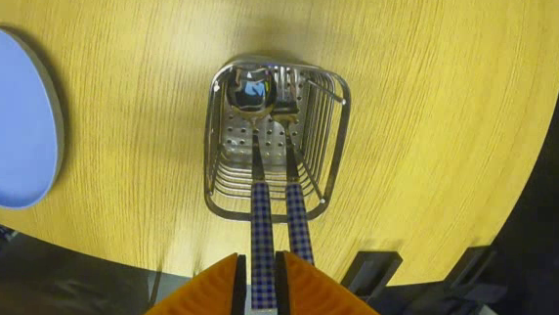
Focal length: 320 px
<question>Who's farther from the camera here, the spot at (59,112) or the spot at (438,112)?
a: the spot at (438,112)
b: the spot at (59,112)</question>
<answer>a: the spot at (438,112)</answer>
<question>What's the range from the camera to the spot at (81,285)?
a: 24.0 cm
b: 13.2 cm
c: 43.8 cm</question>
<answer>c: 43.8 cm</answer>
<question>What's the camera depth reading for the spot at (470,122)?
a: 29.9 cm
b: 61.1 cm
c: 255.2 cm
d: 124.8 cm</question>
<answer>a: 29.9 cm</answer>
<question>What's the z-distance of the spot at (20,13) from the camera?
a: 11.0 cm
b: 20.4 cm
c: 5.9 cm</question>
<answer>b: 20.4 cm</answer>
<question>Can you tell how far the spot at (363,134) is from the camera?
a: 14.6 cm
b: 29.1 cm
c: 7.3 cm</question>
<answer>b: 29.1 cm</answer>
<question>Give an estimate of the distance between the spot at (356,183) and the spot at (363,134).
a: 3.1 cm
b: 5.9 cm</question>
<answer>b: 5.9 cm</answer>
<question>So how far away from us is the spot at (356,183) in this picture?
a: 15.8 cm
b: 31.3 cm
c: 123.1 cm
d: 62.1 cm</question>
<answer>b: 31.3 cm</answer>
